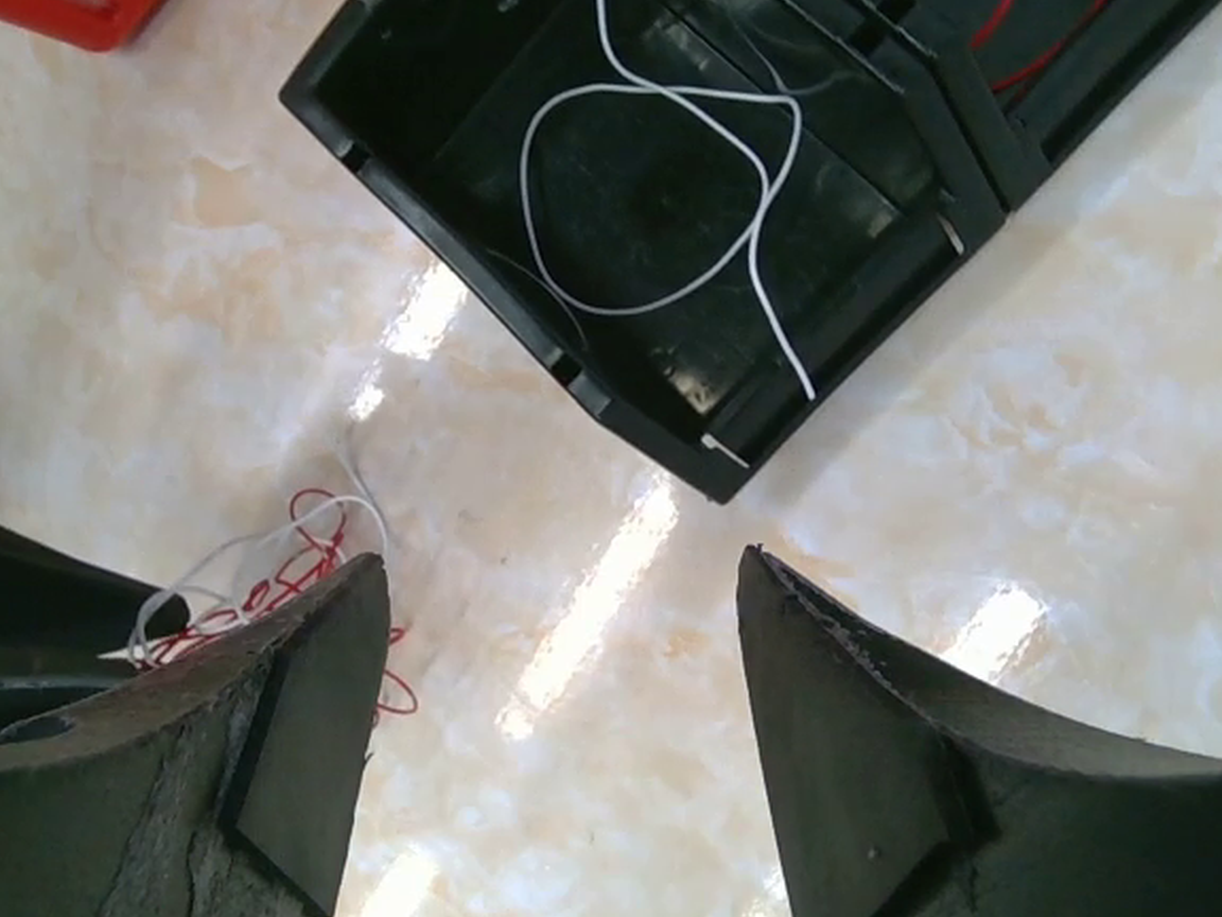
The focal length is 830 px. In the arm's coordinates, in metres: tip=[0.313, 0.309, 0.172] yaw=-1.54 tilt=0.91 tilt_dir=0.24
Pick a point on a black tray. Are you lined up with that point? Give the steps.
Black tray: pixel (423, 83)
Going straight down, the gripper lands at: (682, 519)
Offset right in the image ~ -0.082 m
Offset up in the image ~ 0.146 m
Image right, in the arm's axes = (cos(yaw), sin(yaw)) = (cos(-1.54), sin(-1.54)) = (0.031, -1.000)
Image up, in the arm's axes = (-sin(yaw), cos(yaw)) = (1.000, 0.031)
Move = offset right * image right + offset up * image up = -0.082 * (0.031, -1.000) + 0.146 * (1.000, 0.031) = (0.143, 0.087) m
New position = tip + move = (0.313, 0.309) + (0.143, 0.087) = (0.456, 0.396) m
Length of the move = sqrt(0.143**2 + 0.087**2) = 0.167 m
Lined up (within 0.02 m)? 0.167 >= 0.02, so no
